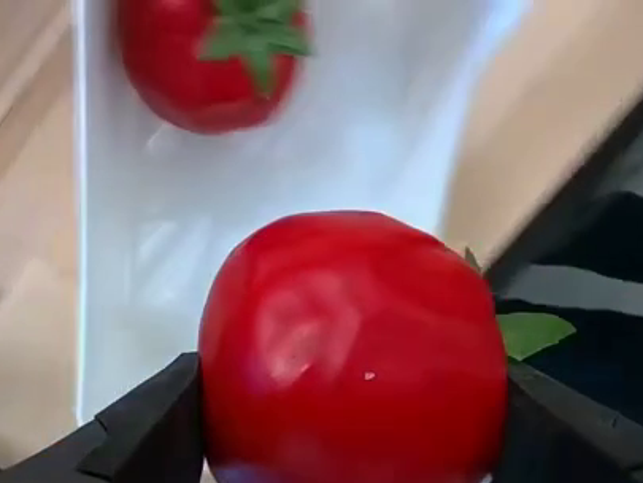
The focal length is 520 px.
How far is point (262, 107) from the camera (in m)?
0.18
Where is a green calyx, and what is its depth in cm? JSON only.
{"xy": [254, 32], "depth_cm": 16.6}
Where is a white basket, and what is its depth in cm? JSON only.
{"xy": [353, 150], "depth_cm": 25.0}
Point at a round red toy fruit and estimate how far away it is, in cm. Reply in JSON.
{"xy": [353, 363], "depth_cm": 8.1}
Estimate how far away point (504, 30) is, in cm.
24.9
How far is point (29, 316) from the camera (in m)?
0.24
